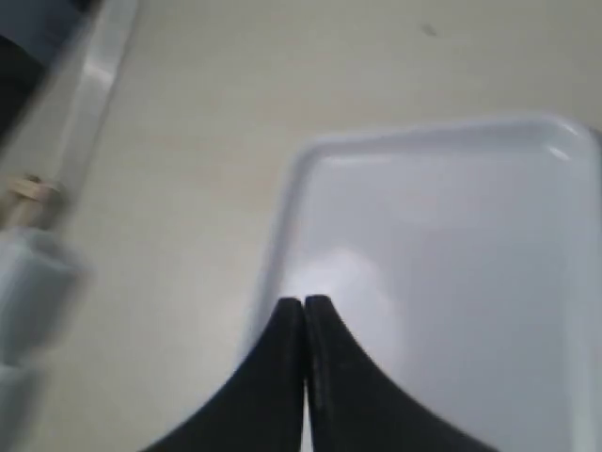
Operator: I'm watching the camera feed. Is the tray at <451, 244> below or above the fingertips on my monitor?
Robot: Above
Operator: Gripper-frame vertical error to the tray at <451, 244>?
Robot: Down: 4.0 cm
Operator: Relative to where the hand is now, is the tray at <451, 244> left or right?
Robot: Right
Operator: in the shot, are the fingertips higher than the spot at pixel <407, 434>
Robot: Yes
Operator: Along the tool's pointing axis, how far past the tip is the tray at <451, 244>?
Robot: ~14.0 cm
